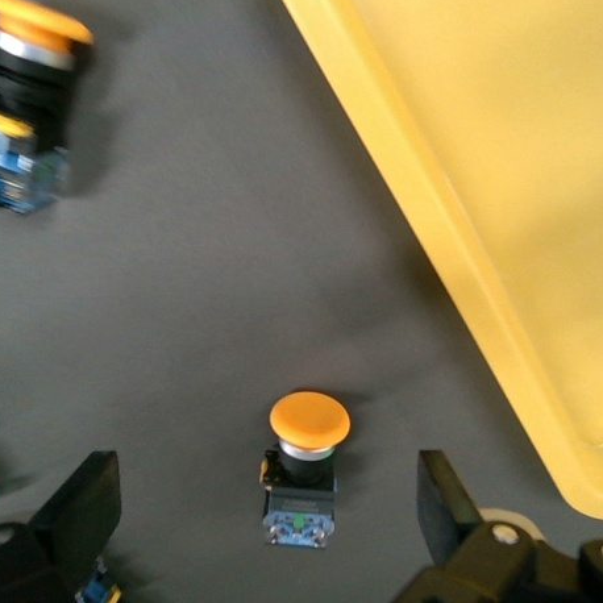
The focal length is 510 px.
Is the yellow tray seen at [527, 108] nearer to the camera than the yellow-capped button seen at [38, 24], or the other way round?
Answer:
The yellow-capped button.
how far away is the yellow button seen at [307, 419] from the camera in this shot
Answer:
24.9 cm.
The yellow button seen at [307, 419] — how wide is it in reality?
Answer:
3.9 cm.
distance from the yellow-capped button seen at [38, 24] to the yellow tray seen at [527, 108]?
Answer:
19.6 cm.
